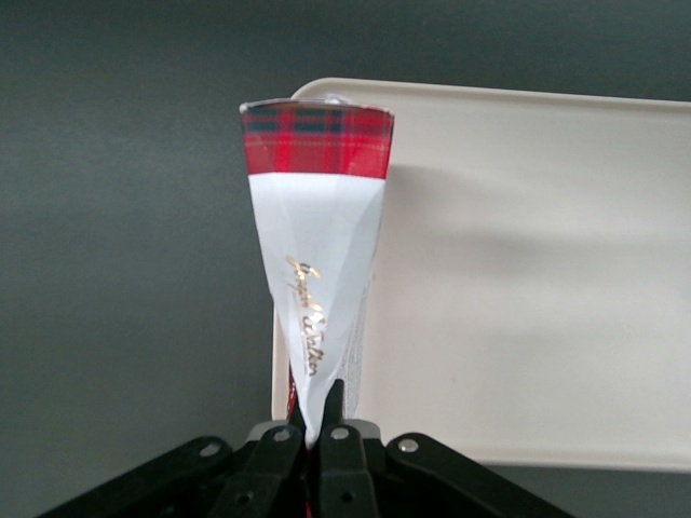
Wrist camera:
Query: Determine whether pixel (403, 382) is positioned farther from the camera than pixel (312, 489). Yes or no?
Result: yes
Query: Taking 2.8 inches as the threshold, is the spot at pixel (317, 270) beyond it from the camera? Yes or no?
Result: yes
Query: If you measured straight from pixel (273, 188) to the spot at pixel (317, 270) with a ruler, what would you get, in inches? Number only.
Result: 1.1
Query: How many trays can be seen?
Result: There is one tray in view.
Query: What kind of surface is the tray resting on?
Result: It is resting on a plain, dark grey surface.
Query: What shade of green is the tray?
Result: It's not green; it's off-white.
